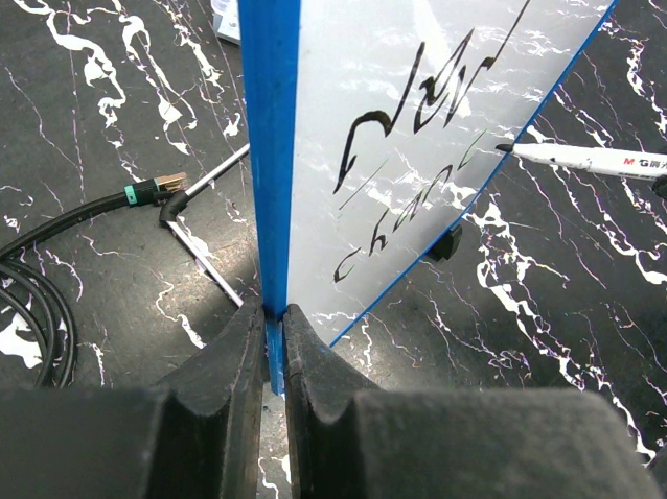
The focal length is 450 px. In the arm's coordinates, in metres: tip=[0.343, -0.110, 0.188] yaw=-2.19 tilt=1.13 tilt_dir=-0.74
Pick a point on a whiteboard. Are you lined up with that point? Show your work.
Whiteboard: pixel (430, 73)
Spot straight below the gripper: (272, 308)
Error right in the image ≈ 0.018 m
Error up in the image ≈ 0.042 m
Image right, in the arm's axes = (cos(yaw), sin(yaw)) = (cos(-2.19), sin(-2.19)) = (-0.580, -0.814)
Image up, in the arm's axes = (-sin(yaw), cos(yaw)) = (0.814, -0.580)
Move = error right · image right + error up · image up = 0.018 · (-0.580, -0.814) + 0.042 · (0.814, -0.580) = (0.024, -0.039) m
Goal = tip + move = (0.343, -0.110) + (0.024, -0.039) = (0.367, -0.149) m
Distance to move = √(0.024² + (-0.039)²) = 0.046 m
Lined up (within 0.02 m)? 0.046 ≥ 0.02, so no
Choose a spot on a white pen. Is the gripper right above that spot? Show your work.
White pen: pixel (602, 161)
Spot straight below the gripper: (272, 308)
Error right in the image ≈ 0.130 m
Error up in the image ≈ 0.060 m
Image right, in the arm's axes = (cos(yaw), sin(yaw)) = (cos(-2.19), sin(-2.19)) = (-0.580, -0.814)
Image up, in the arm's axes = (-sin(yaw), cos(yaw)) = (0.814, -0.580)
Move = error right · image right + error up · image up = 0.130 · (-0.580, -0.814) + 0.060 · (0.814, -0.580) = (-0.027, -0.141) m
Goal = tip + move = (0.343, -0.110) + (-0.027, -0.141) = (0.316, -0.251) m
Distance to move = √((-0.027)² + (-0.141)²) = 0.144 m
Lined up (within 0.02 m)? 0.144 ≥ 0.02, so no
